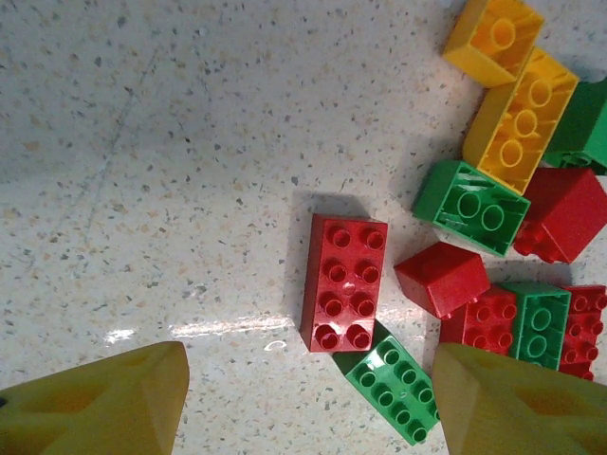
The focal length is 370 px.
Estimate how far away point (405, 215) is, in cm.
19.4
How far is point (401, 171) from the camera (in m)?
0.189
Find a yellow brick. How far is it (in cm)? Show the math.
Position in the image: (489, 45)
Edges: (458, 21), (527, 56)
Size in the image = sqrt((527 - 458)**2 + (56 - 21)**2) = 77 px
Actual size ~ 3.6 cm
Distance from the camera = focal length * actual size / size in the image = 370 * 3.6 / 77 = 17.3 cm
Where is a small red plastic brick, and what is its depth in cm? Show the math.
Position in the image: (565, 217)
Edges: (554, 260), (574, 169)
Size in the image = sqrt((574 - 554)**2 + (260 - 169)**2) = 93 px
Actual size ~ 4.8 cm
Distance from the camera = focal length * actual size / size in the image = 370 * 4.8 / 93 = 19.1 cm
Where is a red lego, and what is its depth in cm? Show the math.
Position in the image: (346, 245)
Edges: (335, 351), (350, 218)
Size in the image = sqrt((350 - 335)**2 + (351 - 218)**2) = 134 px
Actual size ~ 6.3 cm
Distance from the camera = focal length * actual size / size in the image = 370 * 6.3 / 134 = 17.4 cm
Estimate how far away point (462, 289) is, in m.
0.173
